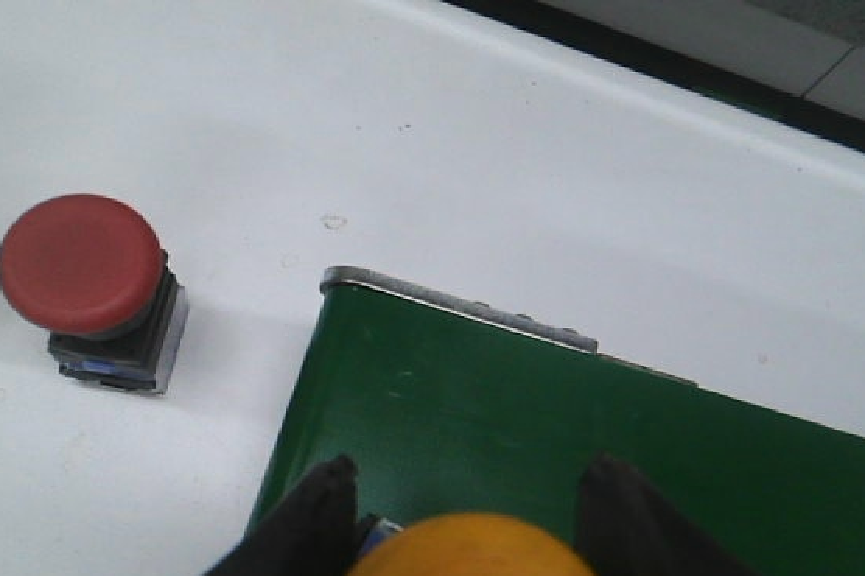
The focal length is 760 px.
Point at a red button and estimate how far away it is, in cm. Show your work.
Location: (81, 257)
Edge pixels: (57, 330), (102, 196)
Apparent size = √((102 - 57)² + (330 - 196)²) = 141 px
True size ≈ 3.8 cm
Depth = focal length · true size / apparent size = 760 · 3.8 / 141 = 20.5 cm
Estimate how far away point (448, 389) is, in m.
0.209
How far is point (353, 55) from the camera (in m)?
0.317
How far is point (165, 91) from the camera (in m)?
0.297
